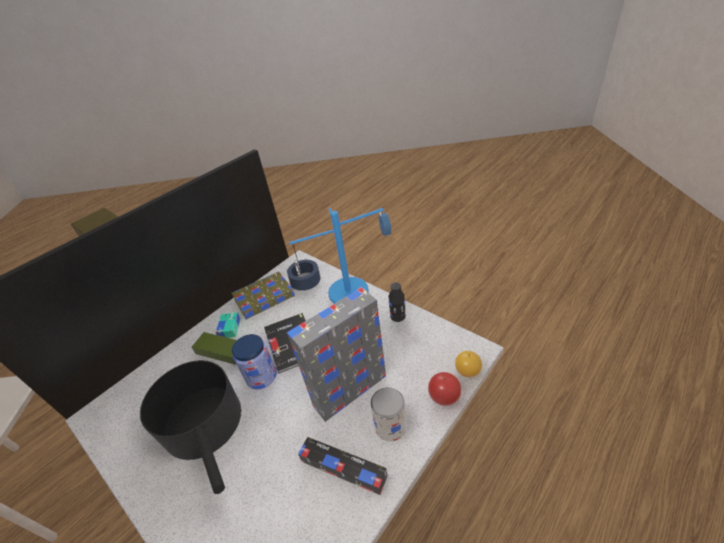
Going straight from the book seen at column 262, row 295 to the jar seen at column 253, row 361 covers three hundred forty-eight millimetres.
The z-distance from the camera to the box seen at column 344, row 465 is eight hundred thirty-eight millimetres.
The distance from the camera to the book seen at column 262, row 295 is one thousand two hundred eighty-nine millimetres.
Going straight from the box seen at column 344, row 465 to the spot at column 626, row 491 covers one thousand one hundred seventy-one millimetres.
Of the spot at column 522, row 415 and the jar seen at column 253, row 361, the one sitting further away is the spot at column 522, row 415.
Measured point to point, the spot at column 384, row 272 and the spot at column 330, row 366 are one thousand five hundred seventy-nine millimetres apart.
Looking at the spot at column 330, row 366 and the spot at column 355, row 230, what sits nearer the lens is the spot at column 330, row 366.
